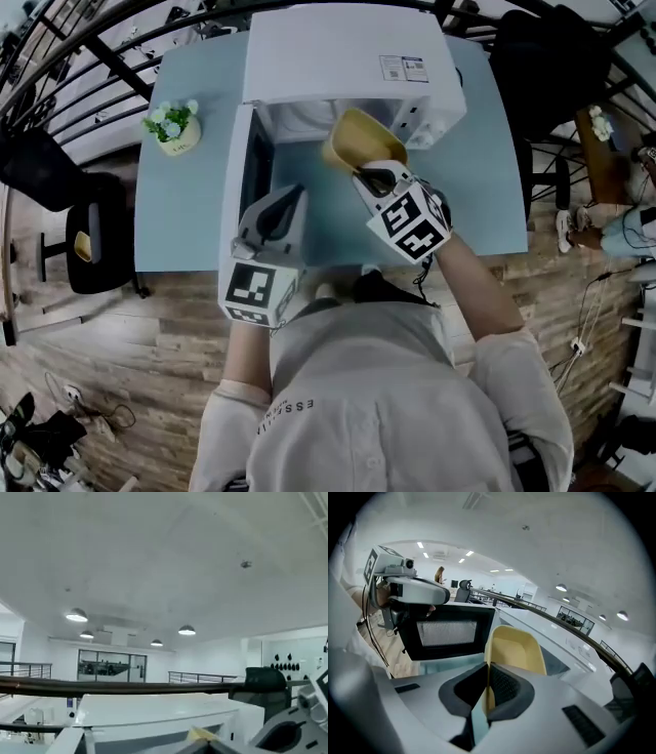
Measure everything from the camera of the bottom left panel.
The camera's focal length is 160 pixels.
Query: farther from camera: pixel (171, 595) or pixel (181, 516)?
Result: pixel (171, 595)
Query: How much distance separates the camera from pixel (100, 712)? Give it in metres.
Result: 0.30 m
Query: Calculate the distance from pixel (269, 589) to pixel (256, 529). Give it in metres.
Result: 1.76 m
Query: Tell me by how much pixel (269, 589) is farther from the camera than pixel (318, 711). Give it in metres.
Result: 3.47 m
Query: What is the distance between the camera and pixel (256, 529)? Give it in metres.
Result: 2.45 m
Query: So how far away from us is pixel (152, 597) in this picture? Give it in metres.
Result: 5.33 m
